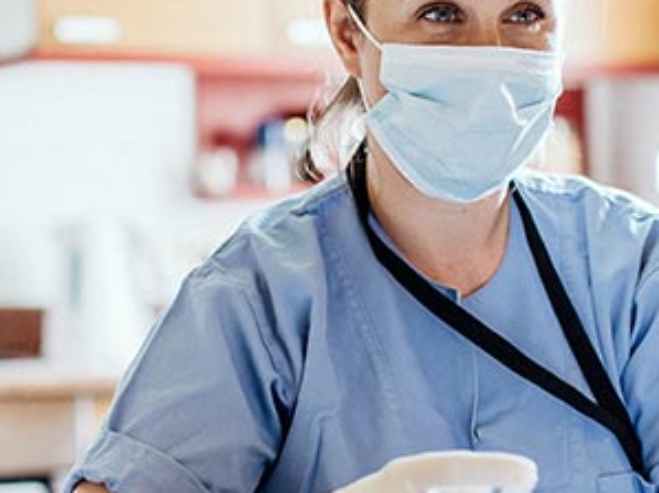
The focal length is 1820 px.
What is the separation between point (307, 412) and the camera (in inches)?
62.3

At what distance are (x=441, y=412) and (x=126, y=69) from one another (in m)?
2.19

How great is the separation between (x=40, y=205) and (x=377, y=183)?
1986 millimetres

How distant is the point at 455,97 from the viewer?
168cm

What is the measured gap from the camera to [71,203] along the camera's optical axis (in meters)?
3.64

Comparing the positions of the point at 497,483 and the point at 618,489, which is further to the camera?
the point at 618,489

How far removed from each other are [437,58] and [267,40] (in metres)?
1.80

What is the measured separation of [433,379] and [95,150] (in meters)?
2.13

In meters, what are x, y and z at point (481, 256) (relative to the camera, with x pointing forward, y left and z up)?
(1.71, -0.14, -0.01)

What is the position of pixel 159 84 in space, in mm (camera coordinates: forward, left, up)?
(3678, 338, 324)

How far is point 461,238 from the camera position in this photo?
1703mm

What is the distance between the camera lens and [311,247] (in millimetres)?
1658

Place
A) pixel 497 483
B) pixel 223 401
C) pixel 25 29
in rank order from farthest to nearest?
pixel 25 29
pixel 223 401
pixel 497 483

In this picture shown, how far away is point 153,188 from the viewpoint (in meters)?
3.67

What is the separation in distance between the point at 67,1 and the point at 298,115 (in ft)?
2.02

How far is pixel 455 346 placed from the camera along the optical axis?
162 cm

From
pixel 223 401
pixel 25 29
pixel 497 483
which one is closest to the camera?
pixel 497 483

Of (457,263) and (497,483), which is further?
(457,263)

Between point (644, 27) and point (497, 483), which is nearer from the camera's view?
point (497, 483)

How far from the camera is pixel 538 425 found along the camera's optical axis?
159cm

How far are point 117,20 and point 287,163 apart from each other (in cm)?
50

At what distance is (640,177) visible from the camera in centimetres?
385

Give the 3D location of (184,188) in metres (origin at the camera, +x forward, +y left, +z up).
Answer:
(3.69, 0.29, 0.12)
